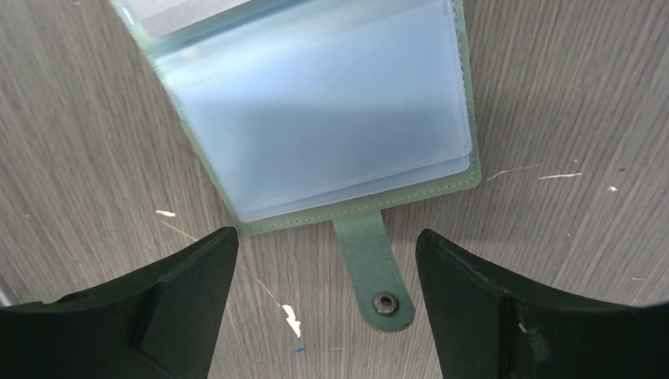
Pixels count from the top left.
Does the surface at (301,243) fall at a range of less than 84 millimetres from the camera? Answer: no
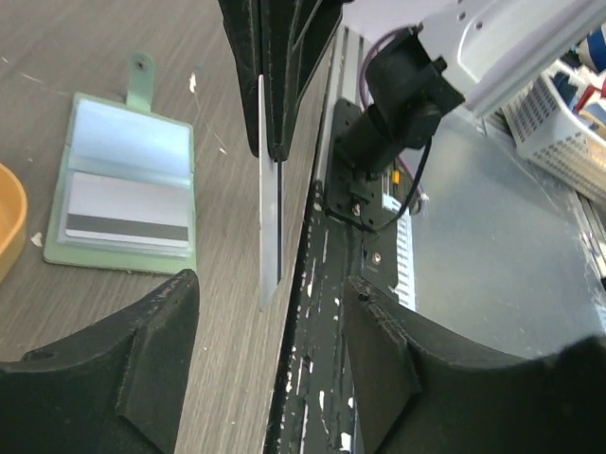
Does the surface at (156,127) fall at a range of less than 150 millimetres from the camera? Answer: no
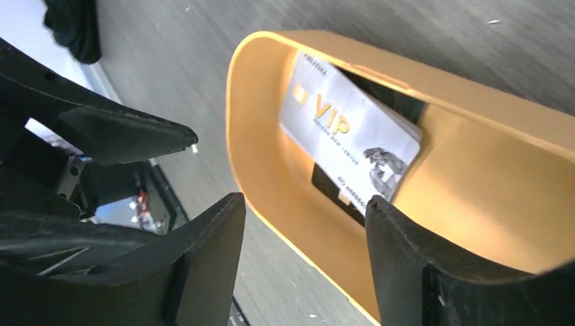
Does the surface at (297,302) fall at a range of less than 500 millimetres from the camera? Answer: yes
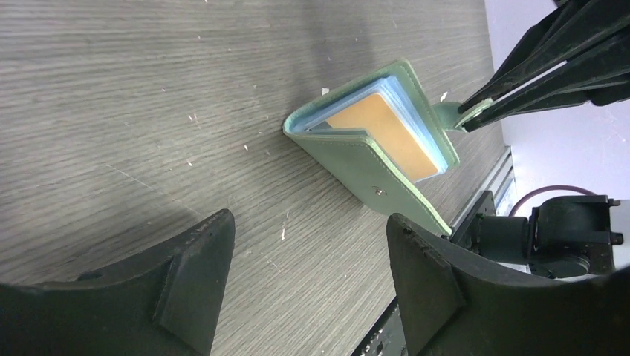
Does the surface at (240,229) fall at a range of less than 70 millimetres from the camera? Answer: no
